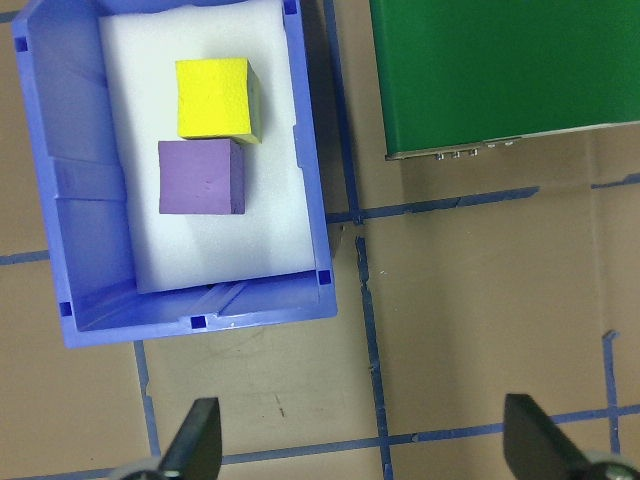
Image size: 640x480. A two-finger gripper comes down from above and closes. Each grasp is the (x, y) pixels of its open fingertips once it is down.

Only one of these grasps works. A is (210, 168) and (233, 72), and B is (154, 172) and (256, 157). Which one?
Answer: B

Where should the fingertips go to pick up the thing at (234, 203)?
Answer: [[163, 139], [263, 147]]

